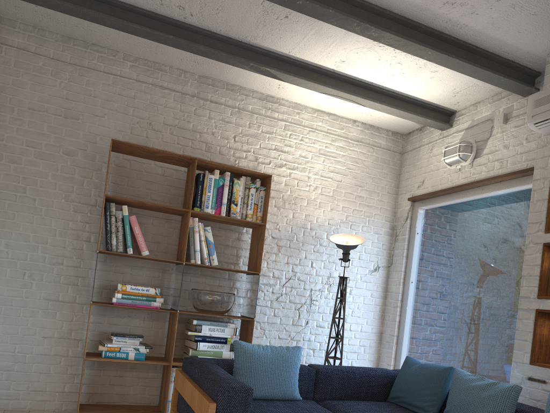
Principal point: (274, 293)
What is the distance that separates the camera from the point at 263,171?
4437 mm

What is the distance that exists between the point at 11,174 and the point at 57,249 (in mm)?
659

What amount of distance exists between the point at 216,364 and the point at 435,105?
3.04 meters

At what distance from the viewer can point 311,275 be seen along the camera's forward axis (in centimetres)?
466

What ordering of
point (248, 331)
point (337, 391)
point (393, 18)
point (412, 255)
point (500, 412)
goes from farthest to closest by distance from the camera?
point (412, 255), point (248, 331), point (337, 391), point (393, 18), point (500, 412)

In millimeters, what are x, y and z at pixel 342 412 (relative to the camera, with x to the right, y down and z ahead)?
(473, 826, 3260)

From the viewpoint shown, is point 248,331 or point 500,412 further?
point 248,331

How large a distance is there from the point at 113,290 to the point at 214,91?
2.00m

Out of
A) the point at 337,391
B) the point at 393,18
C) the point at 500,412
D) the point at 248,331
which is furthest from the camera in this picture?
the point at 248,331

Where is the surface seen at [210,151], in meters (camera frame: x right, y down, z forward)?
(-0.58, -1.29, 4.24)

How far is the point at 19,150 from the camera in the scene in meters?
3.68

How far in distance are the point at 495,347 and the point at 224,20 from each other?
3191mm

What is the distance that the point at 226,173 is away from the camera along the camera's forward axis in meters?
3.95

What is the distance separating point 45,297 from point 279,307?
2049 mm

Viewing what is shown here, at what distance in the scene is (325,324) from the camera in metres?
4.74

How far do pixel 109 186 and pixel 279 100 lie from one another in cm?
180

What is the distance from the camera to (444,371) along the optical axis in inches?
133

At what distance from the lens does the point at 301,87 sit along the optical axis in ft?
13.9

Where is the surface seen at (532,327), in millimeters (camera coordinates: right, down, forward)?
(1717, 222, 3129)

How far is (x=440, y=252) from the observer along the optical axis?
4430mm

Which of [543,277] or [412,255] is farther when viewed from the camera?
[412,255]

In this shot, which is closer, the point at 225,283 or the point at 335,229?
the point at 225,283

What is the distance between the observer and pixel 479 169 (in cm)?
396
